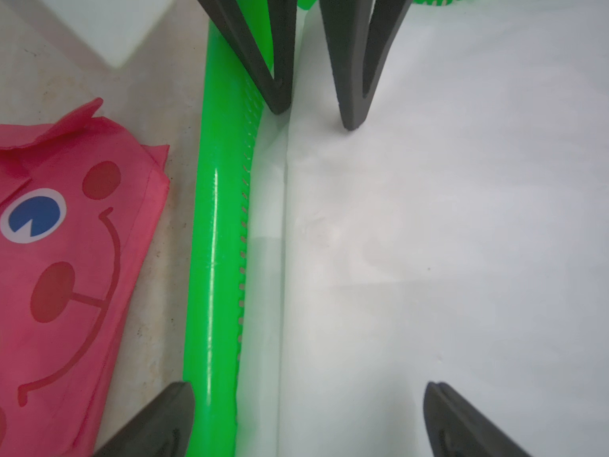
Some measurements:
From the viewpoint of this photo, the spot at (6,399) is 0.166 meters away.
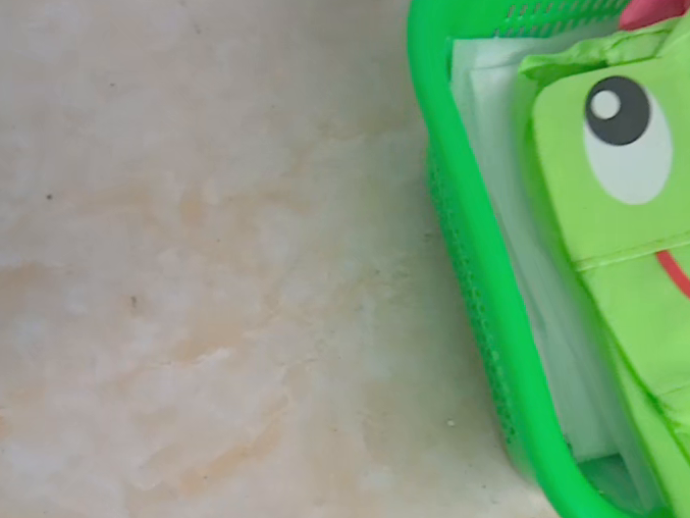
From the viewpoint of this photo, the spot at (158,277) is 0.327 meters away.
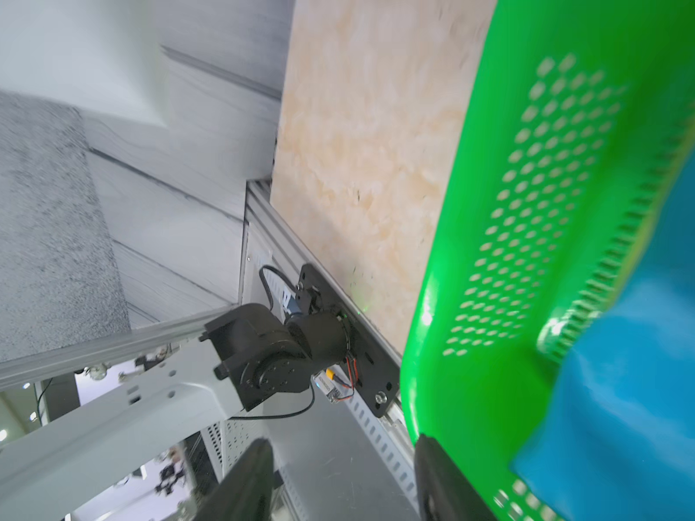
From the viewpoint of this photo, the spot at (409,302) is 0.279 meters away.
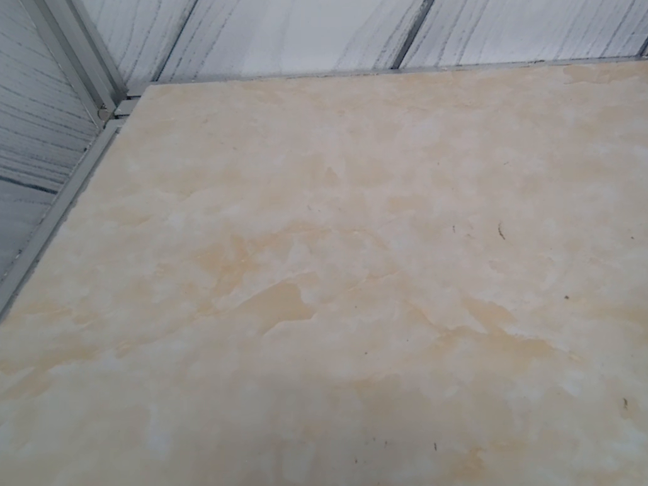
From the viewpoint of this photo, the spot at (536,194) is 0.249 meters away.
